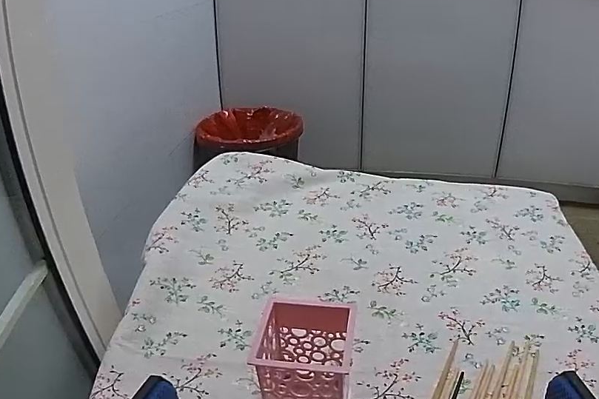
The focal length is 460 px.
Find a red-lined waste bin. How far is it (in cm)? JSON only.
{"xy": [261, 123], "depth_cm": 113.0}
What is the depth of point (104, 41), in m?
0.592
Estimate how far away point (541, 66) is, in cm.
111.5
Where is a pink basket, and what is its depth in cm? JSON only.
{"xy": [315, 391], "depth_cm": 35.2}
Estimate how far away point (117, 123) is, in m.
0.683
